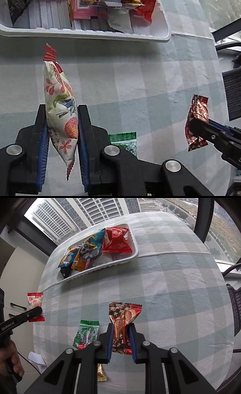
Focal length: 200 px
In the depth comparison of the white strawberry-print snack packet at pixel x=59, y=102 and the white tray at pixel x=78, y=33, the closer one is the white strawberry-print snack packet.
The image puts the point at x=178, y=76 at a depth of 37 cm.
As for the point at x=136, y=52 and the point at x=208, y=70, the farther away is the point at x=208, y=70.
From the lens, the point at x=96, y=145 is about 9 cm away.
The point at x=68, y=144 has a depth from the camera of 9 cm.
For the point at x=144, y=12 versus the point at x=204, y=114, closer to the camera is the point at x=204, y=114.
